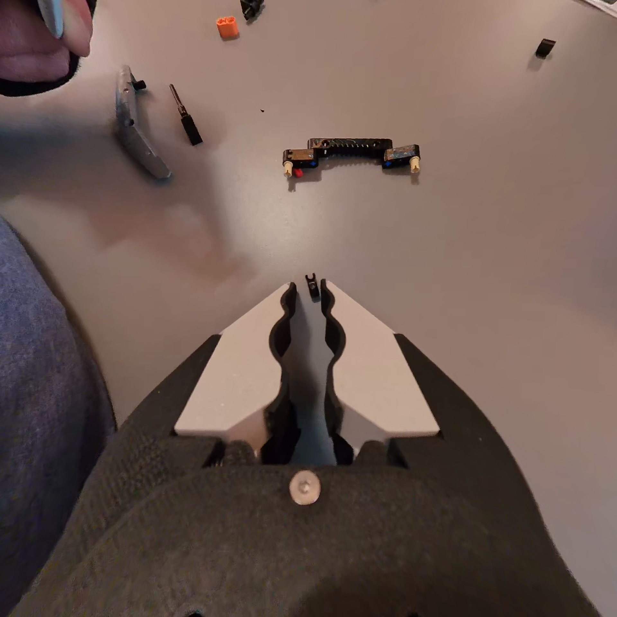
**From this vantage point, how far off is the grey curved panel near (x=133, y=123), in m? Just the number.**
0.187

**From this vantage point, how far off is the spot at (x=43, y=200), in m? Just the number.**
0.185

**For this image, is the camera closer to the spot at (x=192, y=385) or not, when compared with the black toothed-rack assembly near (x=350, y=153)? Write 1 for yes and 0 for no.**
1

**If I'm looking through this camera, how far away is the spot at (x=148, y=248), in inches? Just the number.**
6.7

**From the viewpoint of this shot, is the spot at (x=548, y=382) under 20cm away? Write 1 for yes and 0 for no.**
1

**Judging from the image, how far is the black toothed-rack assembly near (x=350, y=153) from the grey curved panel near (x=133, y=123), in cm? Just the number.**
15.8

